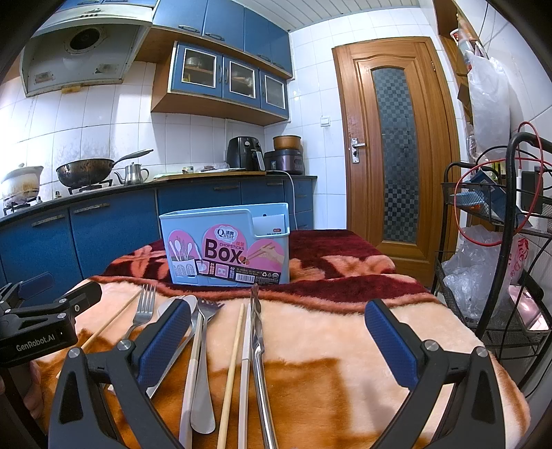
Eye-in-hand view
I'm trying to figure out if the surface at (351,143) or the knife @ (257,331) is closer to the camera. Which?
Options: the knife @ (257,331) | the surface at (351,143)
Answer:
the knife @ (257,331)
Between the surface at (234,169) and the knife @ (257,331), what's the distance?
Options: 0.518 metres | 1.028 metres | 0.261 metres
Answer:
1.028 metres
What's the distance from my viewpoint to the surface at (206,137)?
Options: 0.812 metres | 1.386 metres
Answer:
1.386 metres
